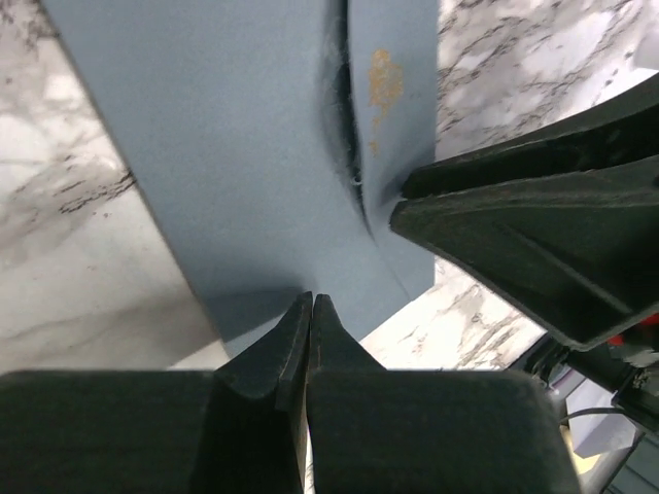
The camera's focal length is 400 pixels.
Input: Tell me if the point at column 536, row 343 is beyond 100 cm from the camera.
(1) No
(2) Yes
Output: 1
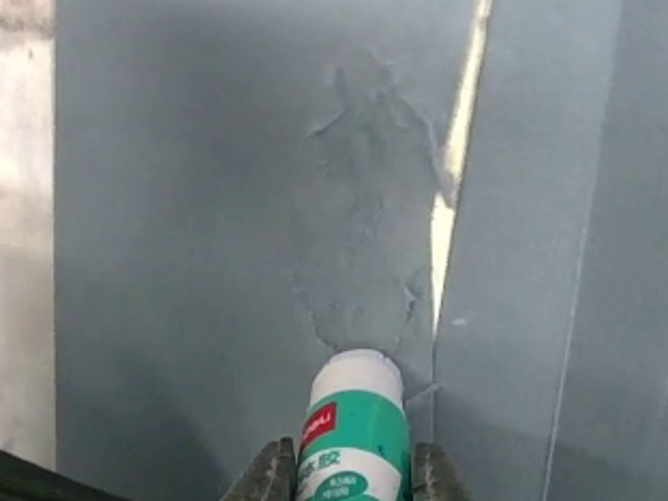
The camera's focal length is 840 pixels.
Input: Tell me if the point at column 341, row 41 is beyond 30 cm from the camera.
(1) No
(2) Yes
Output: 1
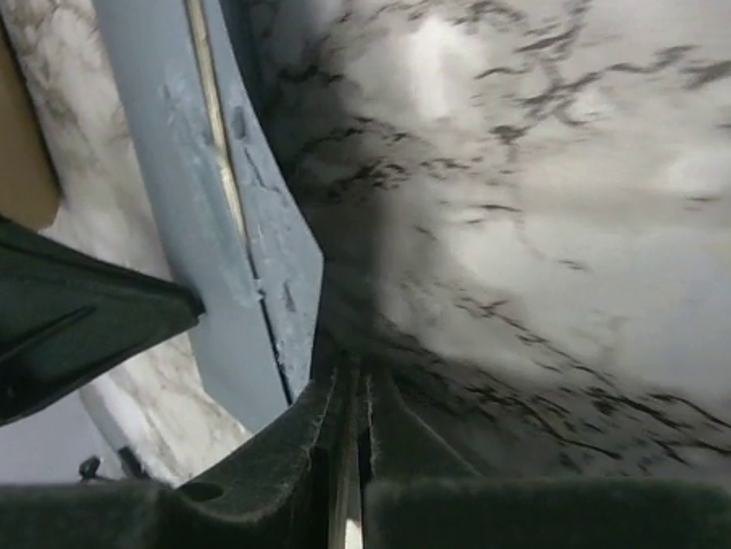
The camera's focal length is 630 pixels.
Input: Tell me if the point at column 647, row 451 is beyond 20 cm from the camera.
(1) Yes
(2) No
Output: 2
